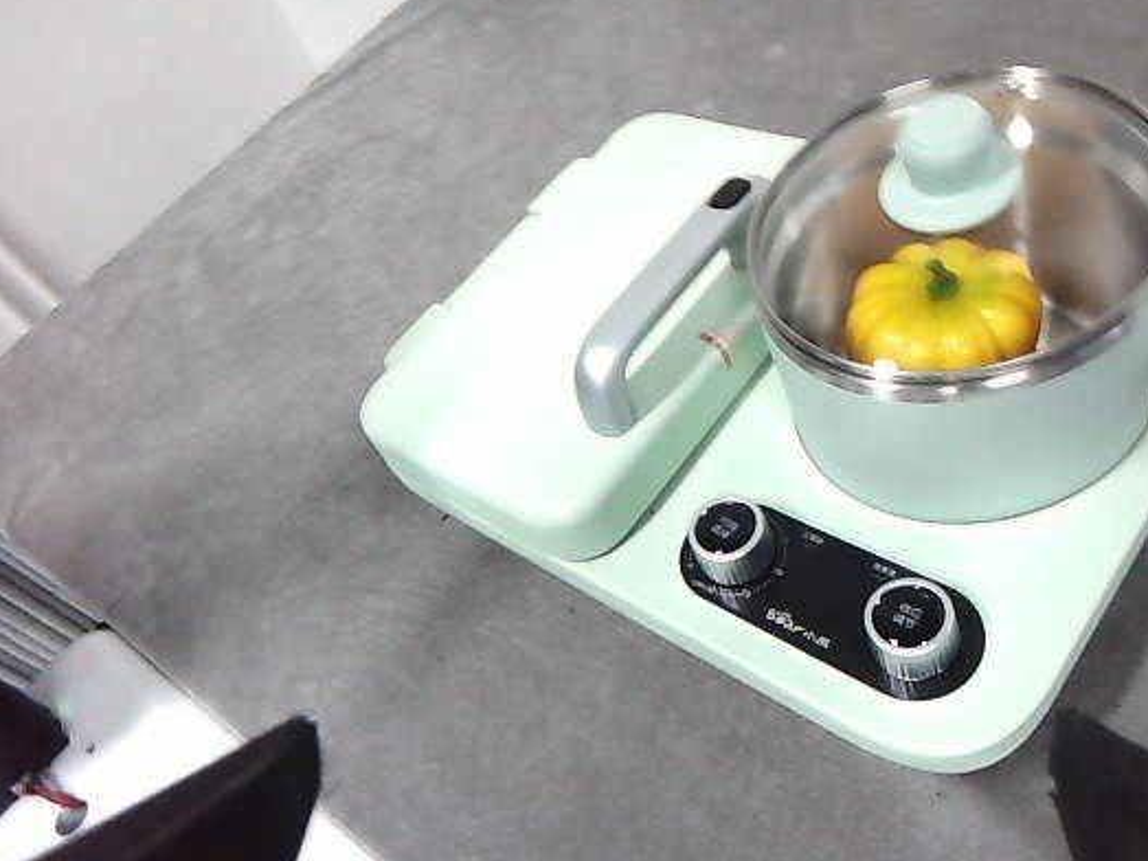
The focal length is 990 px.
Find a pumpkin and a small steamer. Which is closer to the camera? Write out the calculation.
Pumpkin: at (947, 306), depth ≈ 40.1 cm
Small steamer: at (993, 427), depth ≈ 34.9 cm
Compare the depths: 34.9 < 40.1
Answer: small steamer
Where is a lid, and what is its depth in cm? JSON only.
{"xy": [960, 172], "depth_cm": 34.1}
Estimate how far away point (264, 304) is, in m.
0.724
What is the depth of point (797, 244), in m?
0.411
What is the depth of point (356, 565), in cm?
55.6
